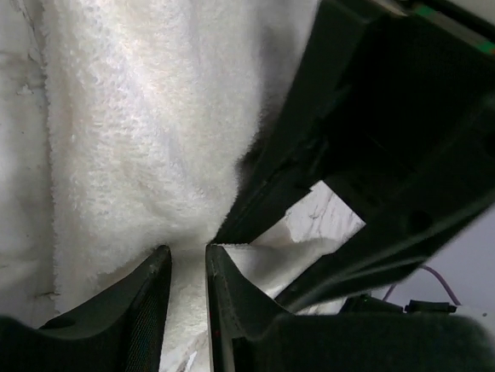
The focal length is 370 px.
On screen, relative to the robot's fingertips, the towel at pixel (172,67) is higher.
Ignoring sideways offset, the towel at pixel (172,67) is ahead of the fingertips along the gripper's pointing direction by 4 cm.
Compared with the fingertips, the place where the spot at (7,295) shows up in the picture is lower.
